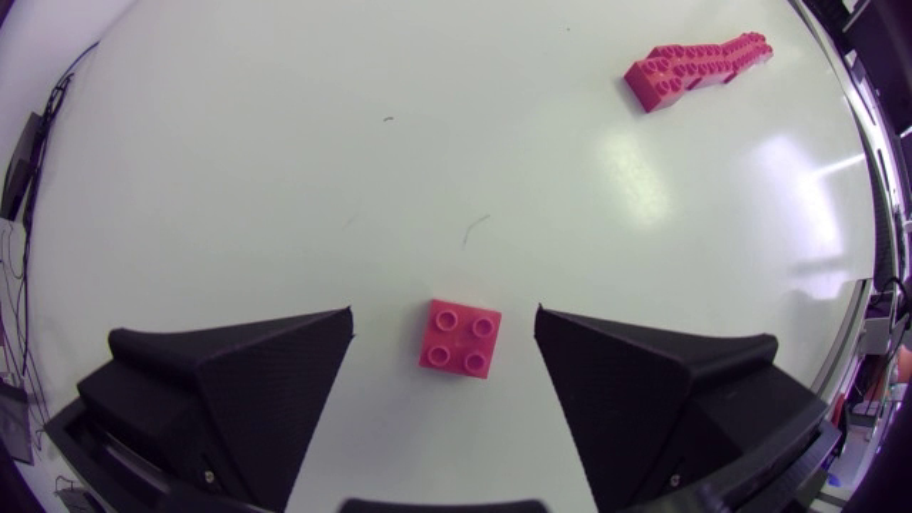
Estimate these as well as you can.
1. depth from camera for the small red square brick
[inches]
From where the picture was taken, the small red square brick is about 5.4 in away.
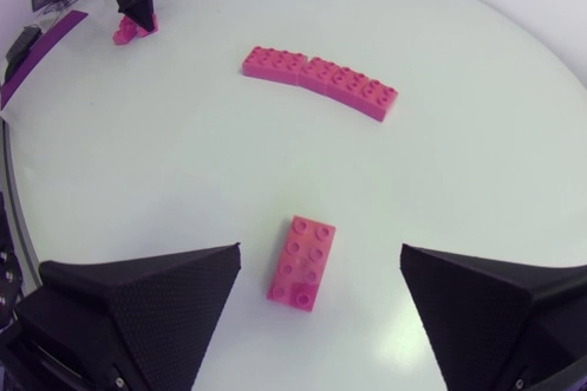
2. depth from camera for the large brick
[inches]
From where the picture was taken, the large brick is about 6.8 in away.
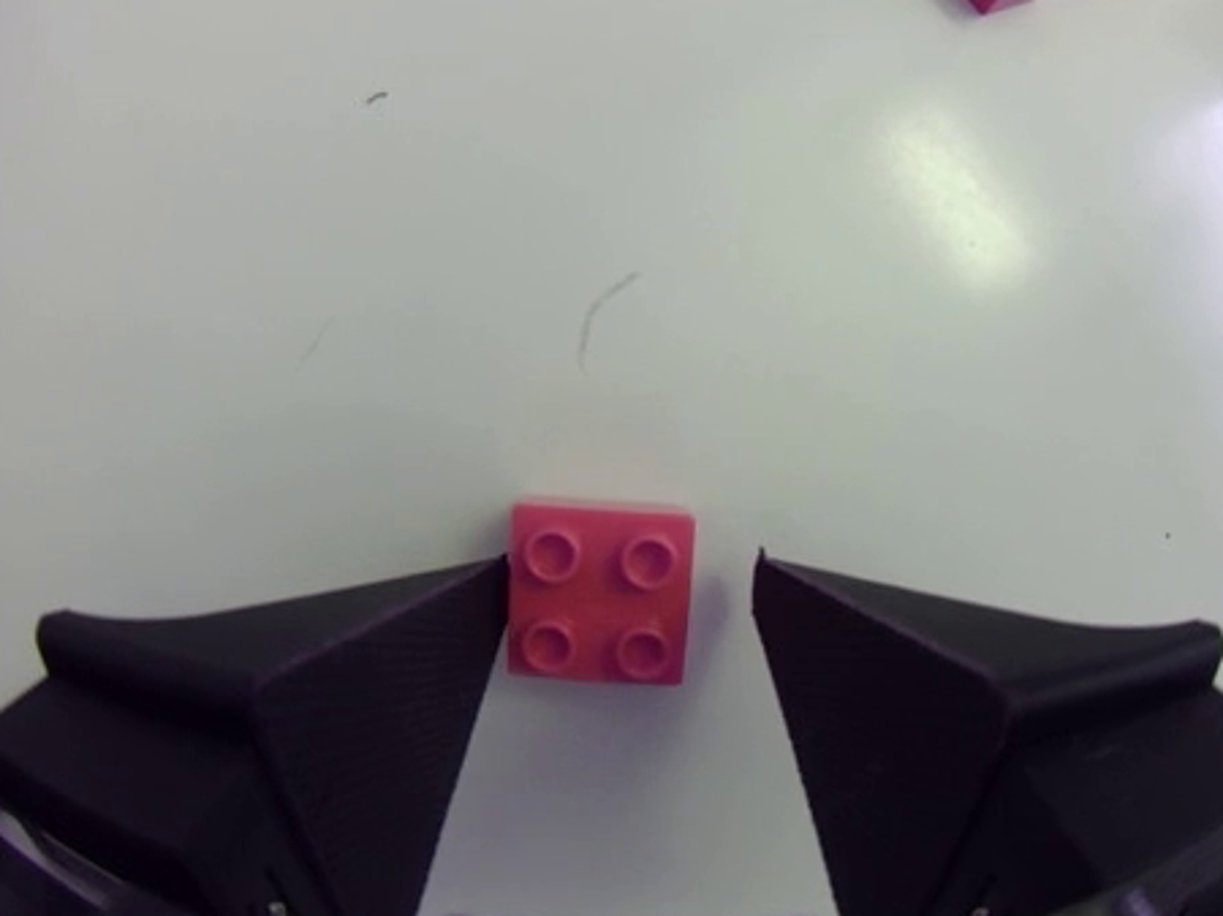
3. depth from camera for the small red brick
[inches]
From where the picture was taken, the small red brick is about 4.3 in away.
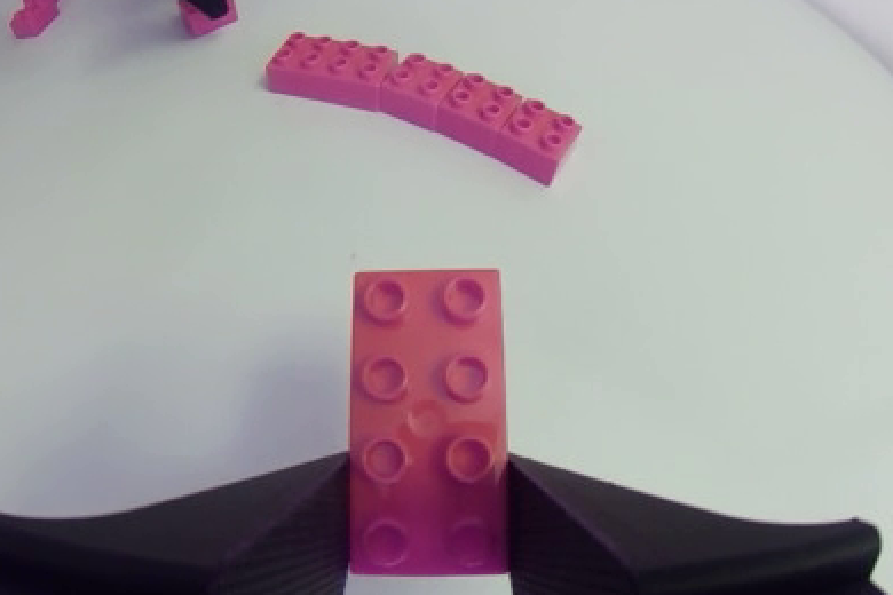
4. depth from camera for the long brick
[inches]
From where the picture was taken, the long brick is about 4.2 in away.
